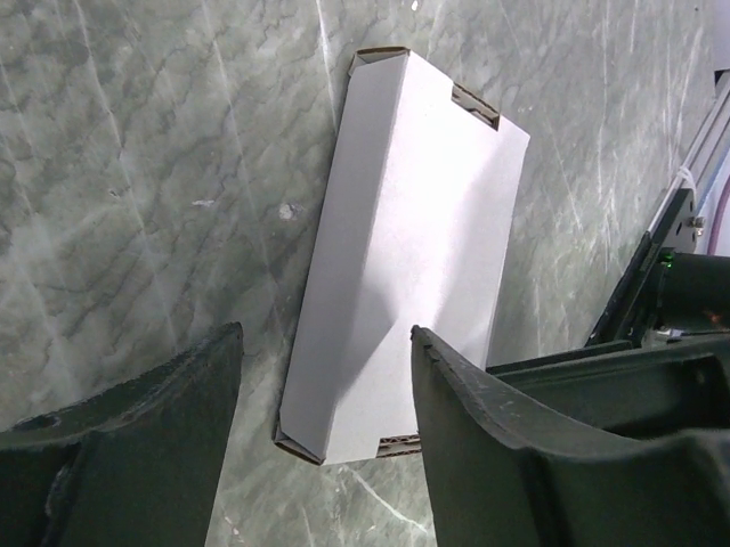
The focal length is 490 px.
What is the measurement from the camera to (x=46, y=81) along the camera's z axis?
0.11m

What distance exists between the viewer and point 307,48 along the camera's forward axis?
15.8cm

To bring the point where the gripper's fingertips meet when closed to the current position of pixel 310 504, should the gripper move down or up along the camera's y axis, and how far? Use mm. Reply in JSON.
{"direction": "down", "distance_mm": 69}

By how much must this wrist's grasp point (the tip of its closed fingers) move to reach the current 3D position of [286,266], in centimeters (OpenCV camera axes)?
(-1.3, -2.1, 1.4)

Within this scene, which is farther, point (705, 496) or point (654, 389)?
point (654, 389)

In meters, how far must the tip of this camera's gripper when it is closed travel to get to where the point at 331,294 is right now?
0.01

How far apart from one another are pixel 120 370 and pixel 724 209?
617mm

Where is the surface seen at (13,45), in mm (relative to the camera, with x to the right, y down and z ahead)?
(-78, -50, 104)

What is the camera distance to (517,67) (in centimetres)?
24.5

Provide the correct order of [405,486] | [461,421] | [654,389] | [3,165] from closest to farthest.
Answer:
[461,421] → [3,165] → [654,389] → [405,486]

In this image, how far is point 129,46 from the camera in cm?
12.1

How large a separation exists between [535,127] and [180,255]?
0.669 feet

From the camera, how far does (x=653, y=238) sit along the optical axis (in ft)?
1.35

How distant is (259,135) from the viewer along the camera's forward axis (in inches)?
5.91

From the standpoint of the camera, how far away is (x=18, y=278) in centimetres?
11.0

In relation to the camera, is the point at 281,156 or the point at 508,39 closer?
the point at 281,156

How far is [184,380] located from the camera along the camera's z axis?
0.10 metres

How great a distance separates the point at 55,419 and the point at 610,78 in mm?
356

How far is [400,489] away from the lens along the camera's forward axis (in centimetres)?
22.1

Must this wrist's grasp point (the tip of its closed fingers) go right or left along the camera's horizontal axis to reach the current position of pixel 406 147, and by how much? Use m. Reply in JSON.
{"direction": "right", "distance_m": 0.026}

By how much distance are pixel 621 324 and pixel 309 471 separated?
0.28 metres

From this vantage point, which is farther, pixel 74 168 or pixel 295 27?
pixel 295 27

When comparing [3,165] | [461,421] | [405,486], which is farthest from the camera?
[405,486]

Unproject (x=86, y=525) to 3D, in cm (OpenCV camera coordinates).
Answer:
(-3.6, 3.2, 6.0)

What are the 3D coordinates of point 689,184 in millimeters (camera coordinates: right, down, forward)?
(298, -82, 463)

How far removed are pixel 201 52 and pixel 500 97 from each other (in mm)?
153

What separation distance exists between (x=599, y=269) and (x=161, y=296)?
0.31 meters
